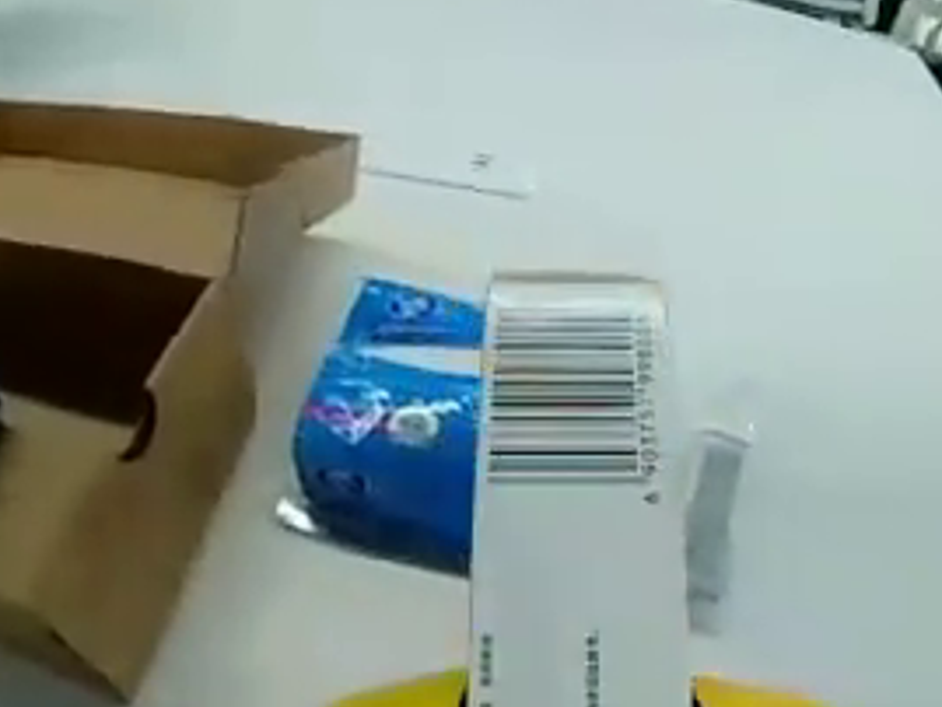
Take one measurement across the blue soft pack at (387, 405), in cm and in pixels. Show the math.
True size ≈ 12.0 cm
Endpoints: (377, 556), (397, 280)
Size in the image = √((397 − 377)² + (556 − 280)²) = 277 px
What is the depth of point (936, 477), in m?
0.365
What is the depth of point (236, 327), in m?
0.284
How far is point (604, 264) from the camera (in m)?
0.451
